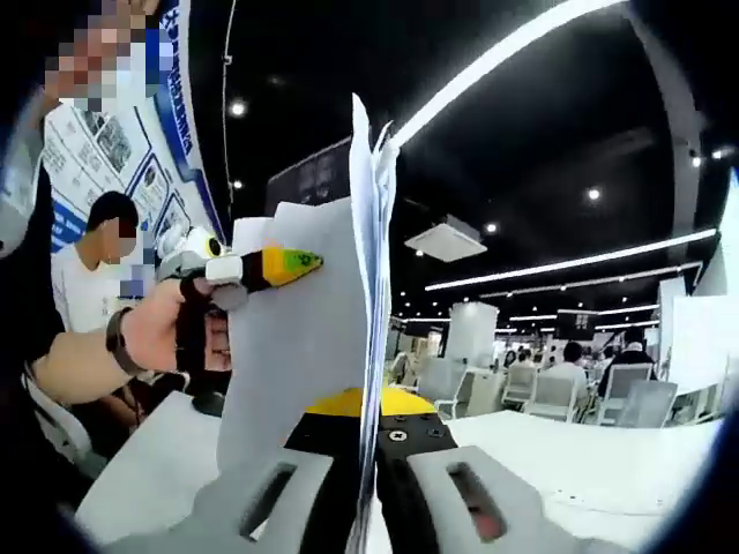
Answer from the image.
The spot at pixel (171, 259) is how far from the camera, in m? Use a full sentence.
The spot at pixel (171, 259) sits 0.19 meters from the camera.
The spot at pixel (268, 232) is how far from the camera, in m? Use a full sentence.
The spot at pixel (268, 232) sits 0.22 meters from the camera.
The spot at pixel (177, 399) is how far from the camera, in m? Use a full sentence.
The spot at pixel (177, 399) sits 0.34 meters from the camera.
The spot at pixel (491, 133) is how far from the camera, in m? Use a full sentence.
The spot at pixel (491, 133) sits 1.83 meters from the camera.
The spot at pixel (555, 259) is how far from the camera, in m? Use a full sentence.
The spot at pixel (555, 259) sits 3.43 meters from the camera.
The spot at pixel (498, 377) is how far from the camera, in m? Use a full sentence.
The spot at pixel (498, 377) sits 2.90 meters from the camera.
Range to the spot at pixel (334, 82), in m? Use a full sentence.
From the viewpoint of this photo, the spot at pixel (334, 82) is 1.68 meters away.
